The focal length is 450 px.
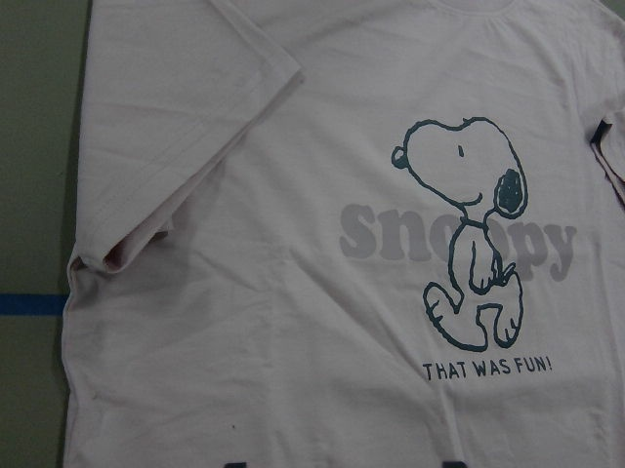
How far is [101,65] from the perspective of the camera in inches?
9.61

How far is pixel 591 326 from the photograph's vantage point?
353 millimetres

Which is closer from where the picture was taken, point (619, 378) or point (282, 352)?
point (282, 352)

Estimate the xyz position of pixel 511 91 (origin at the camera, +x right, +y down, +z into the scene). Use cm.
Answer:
(16.0, -11.8, 36.7)

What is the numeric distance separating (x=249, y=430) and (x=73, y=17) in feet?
0.794

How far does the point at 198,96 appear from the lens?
0.860 feet

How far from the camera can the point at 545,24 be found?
1.311ft

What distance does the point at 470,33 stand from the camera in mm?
360

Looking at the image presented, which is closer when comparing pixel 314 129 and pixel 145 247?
pixel 145 247

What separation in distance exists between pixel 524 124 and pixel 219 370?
301mm

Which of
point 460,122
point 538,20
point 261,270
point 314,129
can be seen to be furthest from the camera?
point 538,20

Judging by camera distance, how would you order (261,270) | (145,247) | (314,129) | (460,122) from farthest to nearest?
(460,122), (314,129), (261,270), (145,247)

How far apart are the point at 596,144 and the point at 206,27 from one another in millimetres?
338

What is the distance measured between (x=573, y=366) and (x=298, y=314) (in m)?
0.223

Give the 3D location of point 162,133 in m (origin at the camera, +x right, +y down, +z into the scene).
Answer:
(-0.082, -0.057, 0.249)

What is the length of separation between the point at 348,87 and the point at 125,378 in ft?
0.725

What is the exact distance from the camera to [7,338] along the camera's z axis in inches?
8.13

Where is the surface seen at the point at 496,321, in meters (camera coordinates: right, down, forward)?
(0.128, 0.059, 0.316)

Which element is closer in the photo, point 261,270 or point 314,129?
point 261,270

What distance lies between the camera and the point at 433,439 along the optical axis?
28.2 cm

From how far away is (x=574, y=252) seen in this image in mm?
360

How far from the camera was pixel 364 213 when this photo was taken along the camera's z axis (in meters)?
0.291

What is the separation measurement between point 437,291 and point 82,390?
0.704ft
